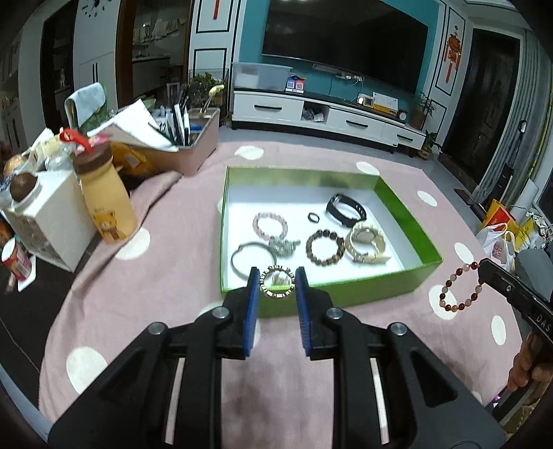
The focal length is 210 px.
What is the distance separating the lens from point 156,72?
2.38 metres

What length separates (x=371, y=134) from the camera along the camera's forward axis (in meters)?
1.82

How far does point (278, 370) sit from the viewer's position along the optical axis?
177 millimetres

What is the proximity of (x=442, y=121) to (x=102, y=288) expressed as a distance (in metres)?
3.20

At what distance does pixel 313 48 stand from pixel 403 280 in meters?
2.07

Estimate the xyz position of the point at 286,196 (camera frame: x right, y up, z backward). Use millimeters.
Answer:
(17, 38, -361)

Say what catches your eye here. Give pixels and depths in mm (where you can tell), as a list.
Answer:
- TV stand [328, 114]: 1695 mm
- studded metal ring [263, 286]
- white box [52, 221]
- green box [427, 256]: 243 mm
- yellow bear bottle [105, 204]: 217 mm
- bracelet [449, 280]

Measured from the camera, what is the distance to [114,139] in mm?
262

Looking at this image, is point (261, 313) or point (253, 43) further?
point (253, 43)

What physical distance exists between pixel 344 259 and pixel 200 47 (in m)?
2.17

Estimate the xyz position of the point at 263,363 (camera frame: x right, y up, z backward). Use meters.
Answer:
(-0.014, -0.148, -0.181)

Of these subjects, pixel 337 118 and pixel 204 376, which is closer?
pixel 204 376

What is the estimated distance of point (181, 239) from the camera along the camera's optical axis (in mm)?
286

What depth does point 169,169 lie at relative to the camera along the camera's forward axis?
0.39 metres

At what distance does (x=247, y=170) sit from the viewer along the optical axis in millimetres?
316

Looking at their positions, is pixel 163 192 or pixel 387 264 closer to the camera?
pixel 387 264

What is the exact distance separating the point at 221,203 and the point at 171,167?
0.483 feet

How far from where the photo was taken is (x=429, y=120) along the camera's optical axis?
190.0cm
